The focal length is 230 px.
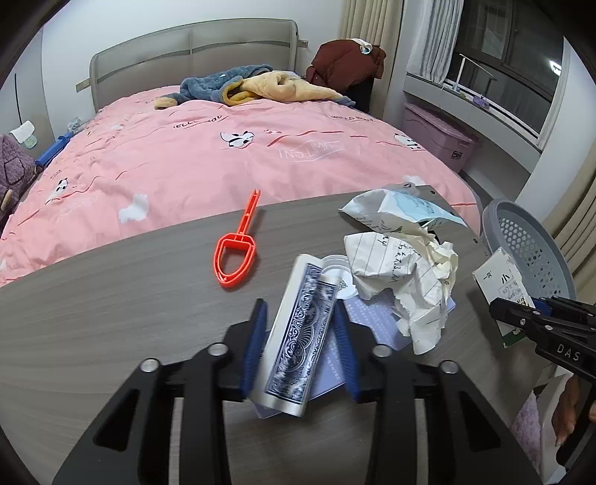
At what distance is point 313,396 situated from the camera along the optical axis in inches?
3.72

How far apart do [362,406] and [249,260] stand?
0.435ft

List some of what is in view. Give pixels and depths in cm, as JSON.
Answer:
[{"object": "long playing-card box", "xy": [298, 335], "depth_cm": 10.2}, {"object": "grey wooden table", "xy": [112, 299], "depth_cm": 14.6}, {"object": "orange scoop", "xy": [235, 261], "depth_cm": 18.3}, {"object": "purple box", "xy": [373, 320], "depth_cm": 12.7}]

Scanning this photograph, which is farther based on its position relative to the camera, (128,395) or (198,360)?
(198,360)

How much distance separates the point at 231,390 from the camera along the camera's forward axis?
6.1 centimetres

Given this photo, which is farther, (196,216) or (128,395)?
(196,216)

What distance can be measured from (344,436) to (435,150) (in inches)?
78.58

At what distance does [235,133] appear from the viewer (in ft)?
1.623

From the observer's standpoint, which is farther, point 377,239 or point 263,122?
point 263,122

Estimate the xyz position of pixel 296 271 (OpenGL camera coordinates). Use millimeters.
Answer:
(-1, -9, -124)

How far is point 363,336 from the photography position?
86mm

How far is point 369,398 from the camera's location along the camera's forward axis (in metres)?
0.062

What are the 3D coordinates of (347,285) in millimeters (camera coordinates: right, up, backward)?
(30, -19, -137)

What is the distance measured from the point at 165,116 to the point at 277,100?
1.482 ft

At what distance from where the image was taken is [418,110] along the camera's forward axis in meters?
1.518

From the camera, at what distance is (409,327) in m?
0.097

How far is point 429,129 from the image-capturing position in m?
1.460
